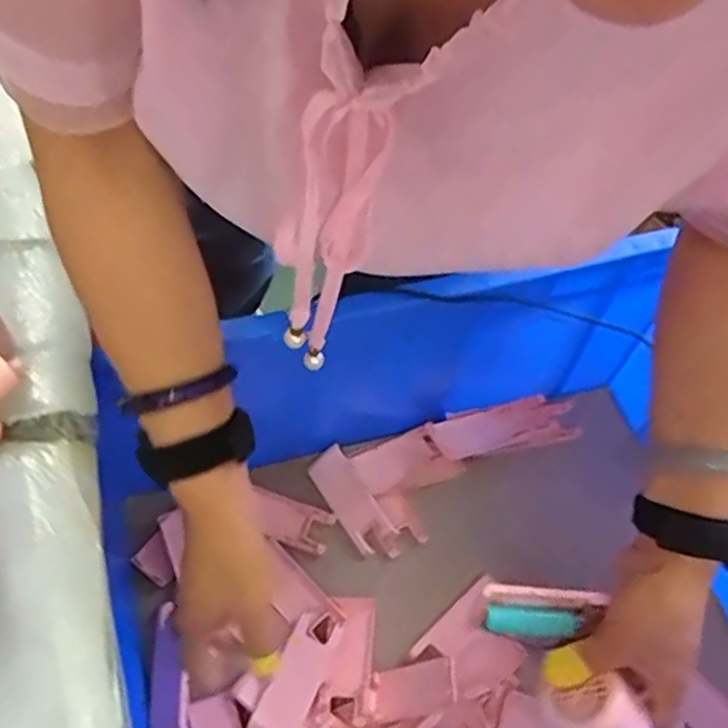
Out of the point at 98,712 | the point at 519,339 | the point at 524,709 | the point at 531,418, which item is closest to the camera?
the point at 98,712

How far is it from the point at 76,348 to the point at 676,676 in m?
0.42

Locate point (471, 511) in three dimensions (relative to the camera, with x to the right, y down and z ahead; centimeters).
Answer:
(12.1, 16.7, 83.1)

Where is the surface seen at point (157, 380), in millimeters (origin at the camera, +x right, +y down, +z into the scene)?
(-110, 9, 383)

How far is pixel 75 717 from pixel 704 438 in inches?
15.04

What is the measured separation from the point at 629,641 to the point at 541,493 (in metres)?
0.37

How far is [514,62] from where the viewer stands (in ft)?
0.85

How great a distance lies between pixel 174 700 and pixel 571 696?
306 mm

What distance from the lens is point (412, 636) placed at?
764 mm

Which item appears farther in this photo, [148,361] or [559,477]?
[559,477]

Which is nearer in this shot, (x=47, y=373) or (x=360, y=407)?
(x=47, y=373)

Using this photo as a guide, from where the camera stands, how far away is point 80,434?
0.41m

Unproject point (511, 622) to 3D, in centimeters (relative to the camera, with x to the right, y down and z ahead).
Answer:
(9.8, 17.2, 49.0)

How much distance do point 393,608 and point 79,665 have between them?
0.47m

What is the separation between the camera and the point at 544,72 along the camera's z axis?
0.26 metres

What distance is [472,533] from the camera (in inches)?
32.38

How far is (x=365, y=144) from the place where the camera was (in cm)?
29.7

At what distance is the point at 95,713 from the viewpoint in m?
0.34

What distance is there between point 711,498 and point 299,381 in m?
0.32

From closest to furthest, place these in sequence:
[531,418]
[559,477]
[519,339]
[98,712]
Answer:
[98,712], [519,339], [531,418], [559,477]

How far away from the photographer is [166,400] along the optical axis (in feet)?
1.28

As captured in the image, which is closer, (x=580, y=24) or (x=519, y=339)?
(x=580, y=24)

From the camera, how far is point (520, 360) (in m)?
0.66
